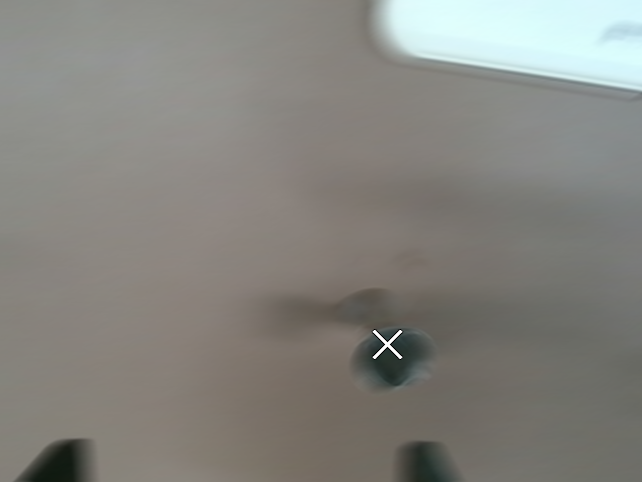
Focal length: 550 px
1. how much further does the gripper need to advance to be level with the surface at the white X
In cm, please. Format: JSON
{"estimate_cm": 23.0}
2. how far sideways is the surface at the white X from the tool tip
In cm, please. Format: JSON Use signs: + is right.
{"right_cm": 8.8}
